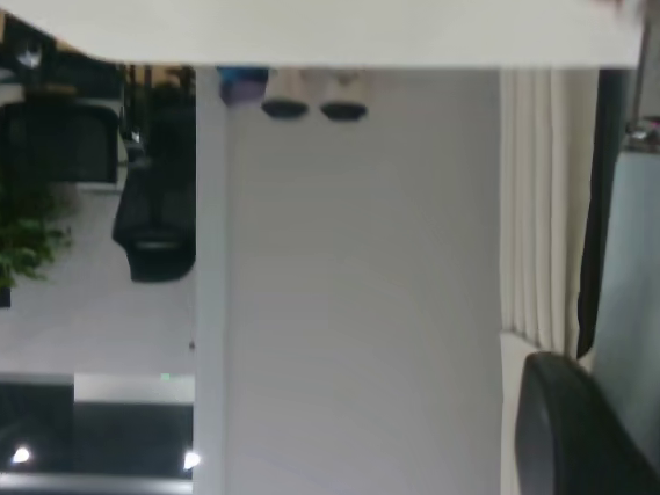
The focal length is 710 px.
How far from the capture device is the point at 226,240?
4.980ft

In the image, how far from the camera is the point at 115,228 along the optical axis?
336.3 cm

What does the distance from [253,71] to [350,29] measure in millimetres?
1030

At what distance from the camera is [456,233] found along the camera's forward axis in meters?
1.45

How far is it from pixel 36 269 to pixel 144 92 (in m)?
1.64

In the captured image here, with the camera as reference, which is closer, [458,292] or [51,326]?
[458,292]

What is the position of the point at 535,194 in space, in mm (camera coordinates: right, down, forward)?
(378, -99, 1310)

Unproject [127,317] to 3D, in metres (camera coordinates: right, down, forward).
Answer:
(-1.154, 0.397, 4.070)

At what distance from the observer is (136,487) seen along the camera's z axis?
3808 millimetres

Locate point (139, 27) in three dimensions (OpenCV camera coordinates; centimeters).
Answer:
(-13.5, -15.6, 50.7)

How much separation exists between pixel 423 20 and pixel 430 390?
3.582 feet

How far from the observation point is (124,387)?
160.76 inches

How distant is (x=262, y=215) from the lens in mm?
1504

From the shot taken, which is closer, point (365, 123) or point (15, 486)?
point (365, 123)

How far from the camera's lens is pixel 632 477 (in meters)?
0.09

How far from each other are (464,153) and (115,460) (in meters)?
3.33

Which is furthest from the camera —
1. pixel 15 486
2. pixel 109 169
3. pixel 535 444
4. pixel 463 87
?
pixel 15 486

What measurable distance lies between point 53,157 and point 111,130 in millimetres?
250

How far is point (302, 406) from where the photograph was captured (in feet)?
4.91

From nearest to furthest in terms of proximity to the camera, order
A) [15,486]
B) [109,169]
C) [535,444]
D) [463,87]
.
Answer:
[535,444] < [463,87] < [109,169] < [15,486]

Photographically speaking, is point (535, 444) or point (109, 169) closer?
point (535, 444)

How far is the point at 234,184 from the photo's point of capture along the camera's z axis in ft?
4.96

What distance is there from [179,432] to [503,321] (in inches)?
117.66
